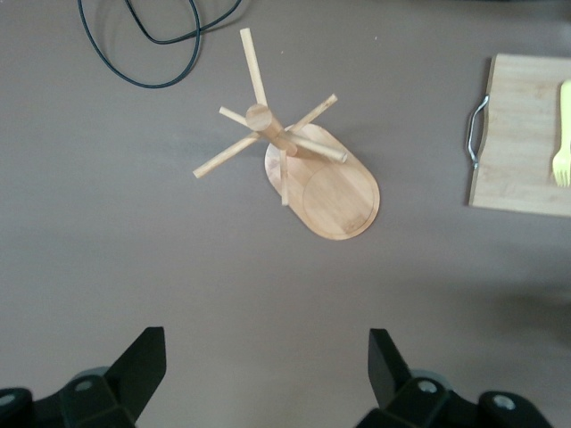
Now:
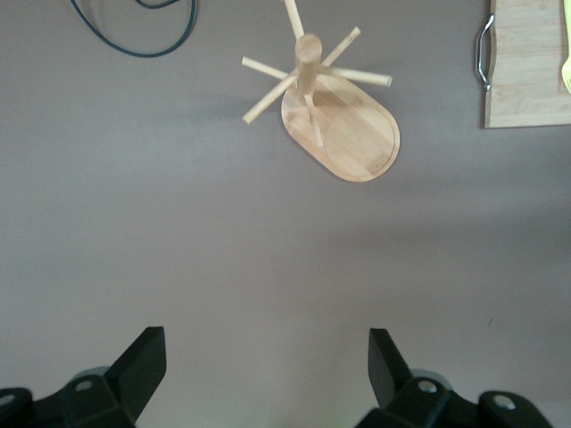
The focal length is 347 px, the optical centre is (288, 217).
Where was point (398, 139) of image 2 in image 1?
[377, 203]
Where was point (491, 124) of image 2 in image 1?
[474, 203]
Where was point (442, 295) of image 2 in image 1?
hidden
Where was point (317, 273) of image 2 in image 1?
[277, 324]
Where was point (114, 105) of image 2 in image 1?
[108, 127]
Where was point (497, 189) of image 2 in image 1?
[475, 270]
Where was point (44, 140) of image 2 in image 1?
[38, 150]
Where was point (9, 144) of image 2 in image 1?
[6, 149]
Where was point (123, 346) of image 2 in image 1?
[75, 362]
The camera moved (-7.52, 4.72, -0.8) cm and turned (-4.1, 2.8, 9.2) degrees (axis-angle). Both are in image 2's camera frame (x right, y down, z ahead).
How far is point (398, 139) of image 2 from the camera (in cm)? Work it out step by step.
Same point in image 1: (377, 203)
Lens distortion: small
Without the rotation = (377, 203) rotated by (4.1, -2.8, -9.2) degrees = (354, 166)
Shift in x = 354 − 398 = -44 px
Pixels from centre = 354 − 288 = 66 px
Depth = (focal length × move right − pixels from centre × move ahead) / shift = (347 × (-7.52) − 66 × (-0.8)) / (-44) = (-2609.44 − (-52.8)) / (-44) = -2556.64 / (-44) = 58.1 cm
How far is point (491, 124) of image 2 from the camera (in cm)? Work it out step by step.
Same point in image 1: (474, 203)
Lens distortion: small
Without the rotation = (474, 203) rotated by (4.1, -2.8, -9.2) degrees = (448, 151)
Shift in x = 448 − 491 = -43 px
Pixels from centre = 448 − 288 = 160 px
Depth = (focal length × move right − pixels from centre × move ahead) / shift = (347 × (-7.52) − 160 × (-0.8)) / (-43) = (-2609.44 − (-128)) / (-43) = -2481.44 / (-43) = 57.7 cm
